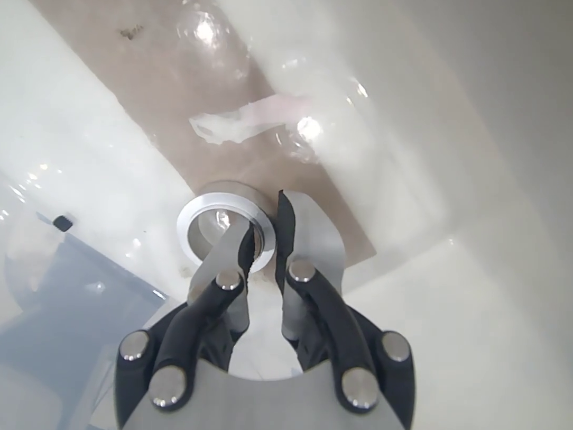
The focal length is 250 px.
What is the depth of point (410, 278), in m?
0.144
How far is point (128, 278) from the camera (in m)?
0.161
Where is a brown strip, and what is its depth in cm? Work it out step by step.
Location: (153, 69)
Edges: (144, 132), (244, 44)
Size in pixels = sqrt((244 - 144)**2 + (132 - 44)**2) = 133 px
Real size ~ 5.7 cm
Distance = focal length * real size / size in pixels = 250 * 5.7 / 133 = 10.7 cm
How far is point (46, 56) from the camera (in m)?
0.100
